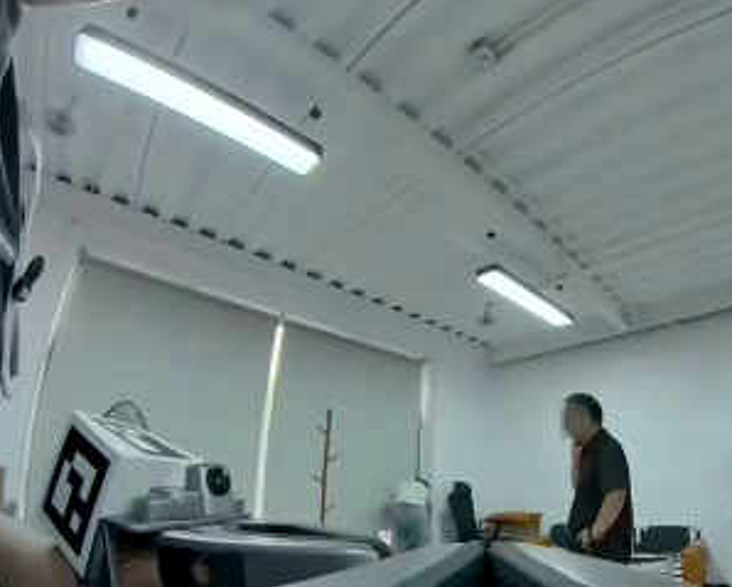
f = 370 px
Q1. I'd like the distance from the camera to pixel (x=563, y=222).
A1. about 216.7 centimetres

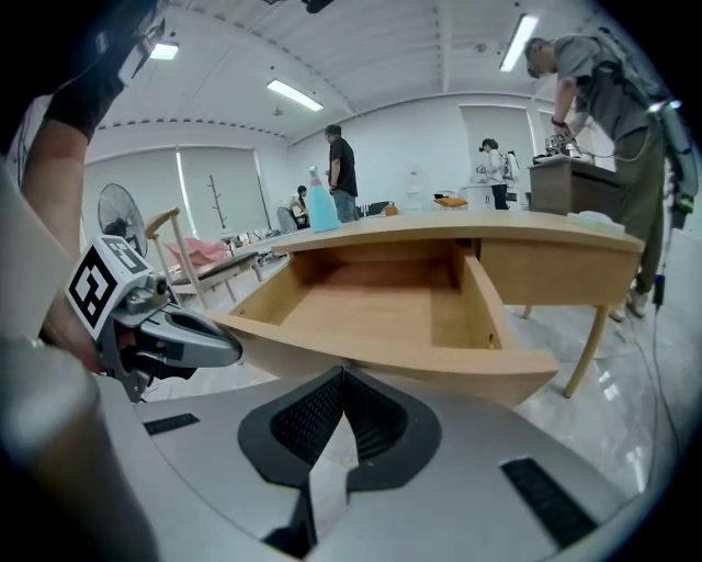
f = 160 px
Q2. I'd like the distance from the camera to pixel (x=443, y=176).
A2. about 248.2 centimetres

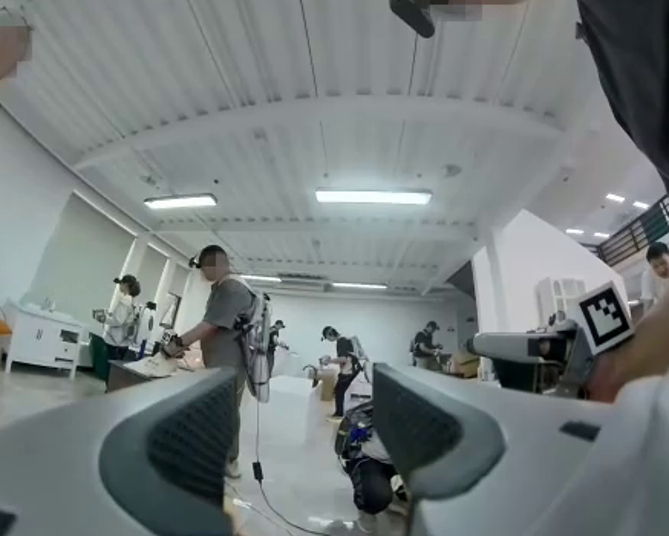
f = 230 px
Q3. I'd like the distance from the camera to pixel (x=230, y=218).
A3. about 325.1 centimetres

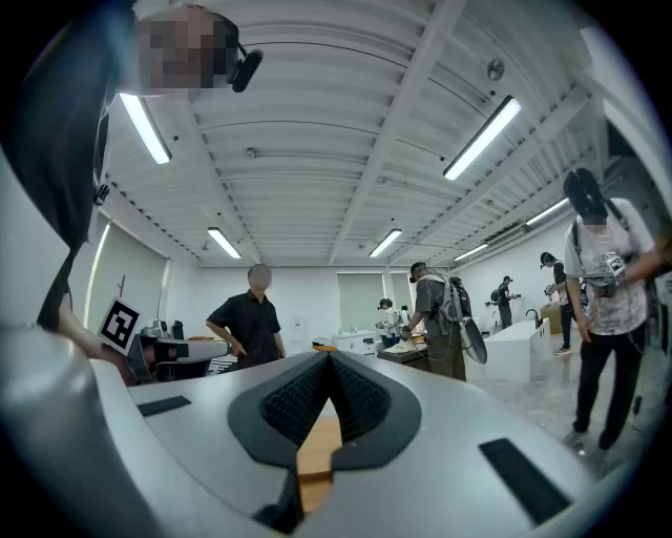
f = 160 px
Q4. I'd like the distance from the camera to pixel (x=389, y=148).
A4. about 128.4 centimetres

